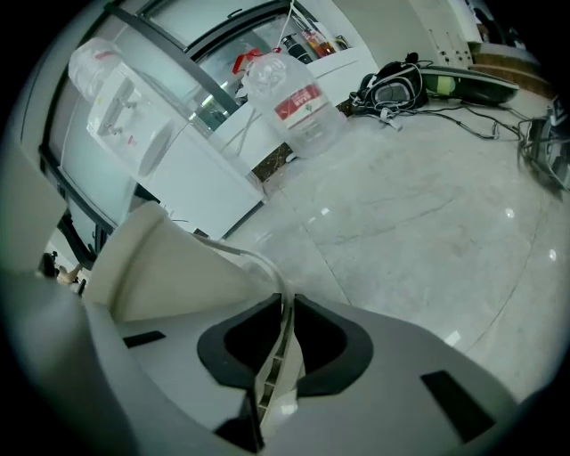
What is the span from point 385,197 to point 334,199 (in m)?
0.11

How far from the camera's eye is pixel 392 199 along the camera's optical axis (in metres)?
0.21

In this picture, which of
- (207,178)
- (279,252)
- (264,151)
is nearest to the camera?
(279,252)

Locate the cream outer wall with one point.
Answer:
(170, 267)

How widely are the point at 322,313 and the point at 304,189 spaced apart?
392 mm

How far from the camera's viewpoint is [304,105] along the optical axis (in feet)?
1.24

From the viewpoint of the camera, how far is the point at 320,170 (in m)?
0.43

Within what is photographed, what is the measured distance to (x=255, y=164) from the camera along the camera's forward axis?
689 mm

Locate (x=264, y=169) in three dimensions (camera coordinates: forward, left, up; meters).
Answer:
(0.717, 0.133, 0.340)

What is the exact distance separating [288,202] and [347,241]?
0.26 m

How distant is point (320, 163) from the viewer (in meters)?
0.46

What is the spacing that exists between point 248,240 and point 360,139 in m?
0.54

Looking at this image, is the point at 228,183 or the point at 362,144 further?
the point at 228,183

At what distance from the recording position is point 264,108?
0.41 meters

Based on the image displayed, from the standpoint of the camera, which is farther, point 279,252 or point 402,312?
point 279,252

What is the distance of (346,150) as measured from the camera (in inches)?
15.93

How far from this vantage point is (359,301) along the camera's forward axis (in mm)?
156

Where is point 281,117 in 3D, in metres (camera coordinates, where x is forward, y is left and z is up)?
(0.422, 0.022, 0.427)
